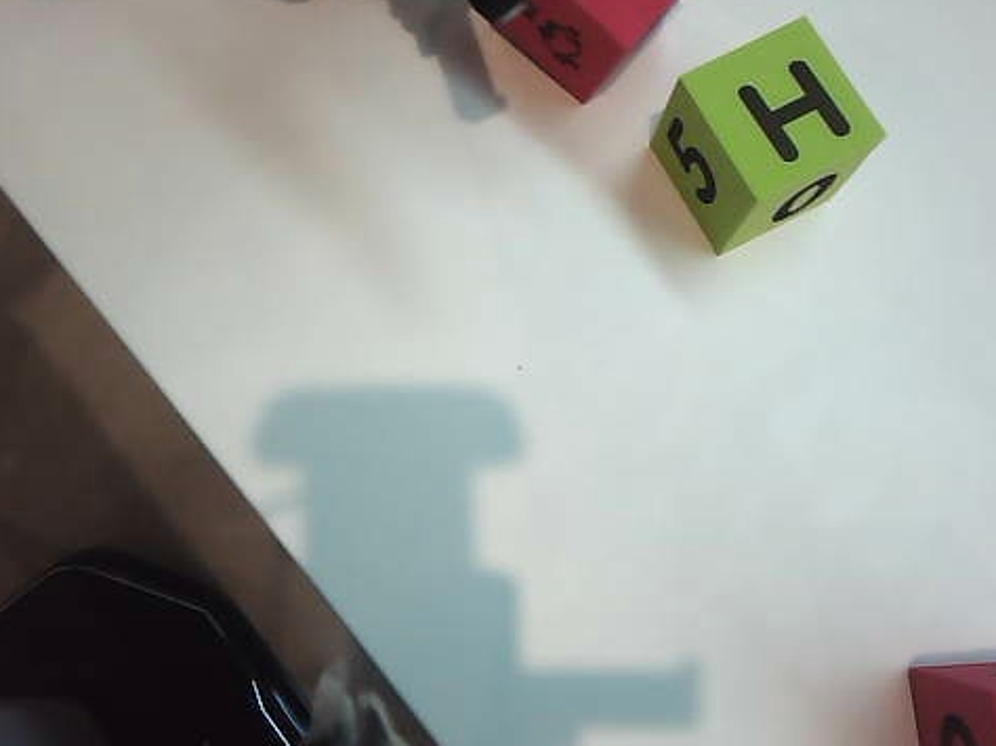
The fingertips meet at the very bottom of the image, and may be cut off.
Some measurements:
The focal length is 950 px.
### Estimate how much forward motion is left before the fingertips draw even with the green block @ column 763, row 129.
249 mm

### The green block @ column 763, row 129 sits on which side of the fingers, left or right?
right

